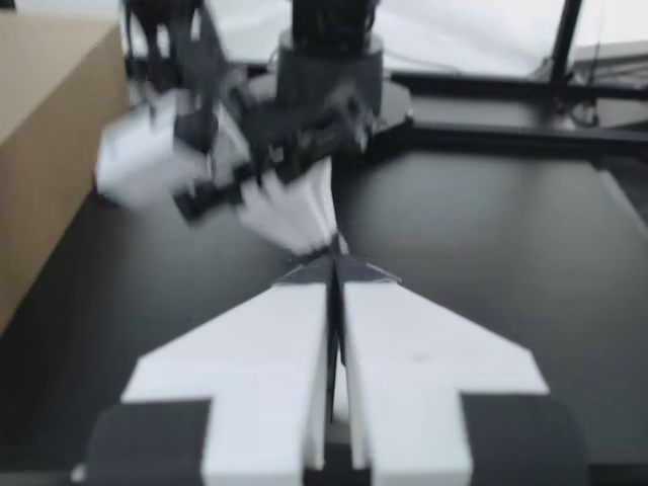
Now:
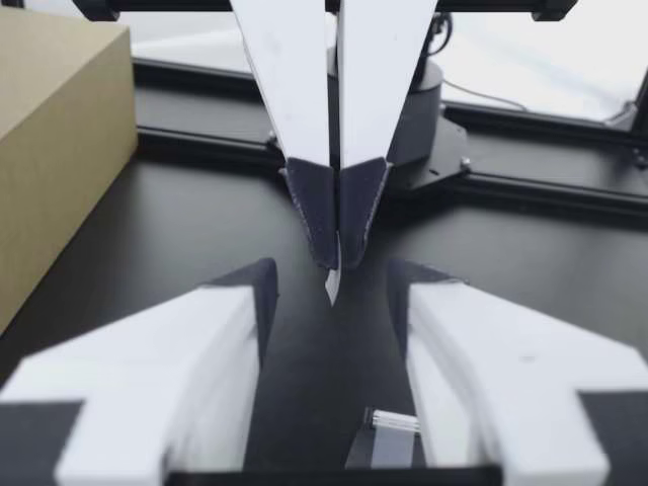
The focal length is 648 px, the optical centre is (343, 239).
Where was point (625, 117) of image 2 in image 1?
[544, 71]
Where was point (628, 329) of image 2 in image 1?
[548, 227]
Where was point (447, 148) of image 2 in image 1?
[392, 104]
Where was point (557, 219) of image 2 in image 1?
[489, 154]
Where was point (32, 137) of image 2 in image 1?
[58, 110]
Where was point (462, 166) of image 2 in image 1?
[406, 117]
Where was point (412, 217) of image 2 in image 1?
[369, 162]
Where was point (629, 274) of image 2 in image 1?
[549, 189]
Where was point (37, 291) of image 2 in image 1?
[70, 238]
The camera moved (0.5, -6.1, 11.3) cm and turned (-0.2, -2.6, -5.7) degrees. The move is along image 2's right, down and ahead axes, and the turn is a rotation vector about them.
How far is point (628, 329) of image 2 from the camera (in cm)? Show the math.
Same point in image 1: (548, 227)
Lens distortion: small
Without the rotation = (548, 227) rotated by (0.2, 2.6, 5.7) degrees = (581, 247)
Parallax in y = 247 - 329 = -82 px
Pixels from centre = 247 - 239 = 8 px
Depth = (focal length * move down - pixels from centre * move ahead) / parallax = (648 * (-6.1) - 8 * 11.3) / (-82) = (-3952.8 - 90.4) / (-82) = -4043.2 / (-82) = 49.3 cm
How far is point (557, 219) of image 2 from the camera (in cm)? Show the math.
Same point in image 1: (489, 154)
Lens distortion: small
Without the rotation = (489, 154) rotated by (0.2, 2.6, 5.7) degrees = (528, 167)
Parallax in y = 167 - 219 = -52 px
Pixels from centre = 167 - 239 = -72 px
Depth = (focal length * move down - pixels from centre * move ahead) / parallax = (648 * (-6.1) - (-72) * 11.3) / (-52) = (-3952.8 - (-813.6)) / (-52) = -3139.2 / (-52) = 60.4 cm
